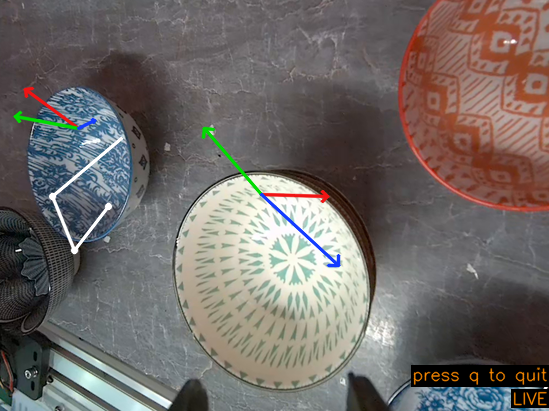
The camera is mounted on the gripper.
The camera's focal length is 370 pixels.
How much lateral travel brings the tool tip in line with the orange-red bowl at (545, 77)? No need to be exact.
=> Right: 157mm.
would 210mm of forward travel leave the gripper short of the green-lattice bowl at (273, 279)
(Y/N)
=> N.
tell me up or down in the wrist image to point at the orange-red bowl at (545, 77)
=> Up.
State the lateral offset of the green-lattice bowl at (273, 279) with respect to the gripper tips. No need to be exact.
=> Left: 1mm.
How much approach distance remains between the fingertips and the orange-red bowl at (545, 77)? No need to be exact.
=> 157mm.
